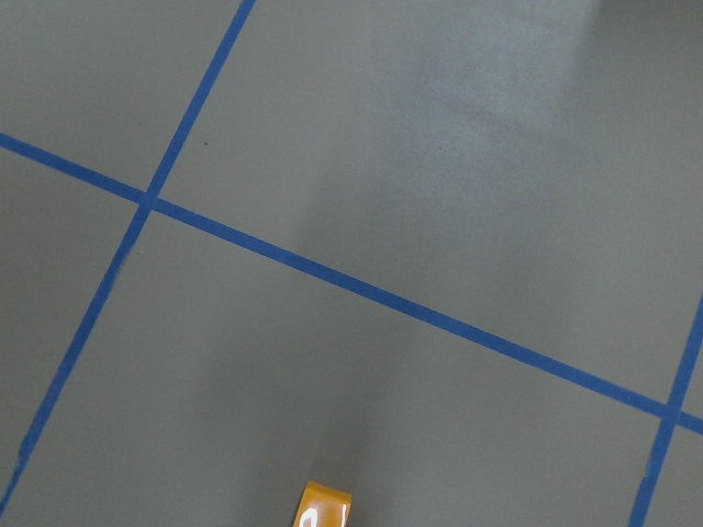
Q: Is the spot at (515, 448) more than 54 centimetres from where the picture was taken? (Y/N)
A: N
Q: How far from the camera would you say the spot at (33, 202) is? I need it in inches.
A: 15.0 inches
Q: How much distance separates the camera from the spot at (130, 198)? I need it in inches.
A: 14.9 inches
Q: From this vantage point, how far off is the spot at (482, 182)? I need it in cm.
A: 37.4 centimetres
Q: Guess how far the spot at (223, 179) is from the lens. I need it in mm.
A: 379 millimetres
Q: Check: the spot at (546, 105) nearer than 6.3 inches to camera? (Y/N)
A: N
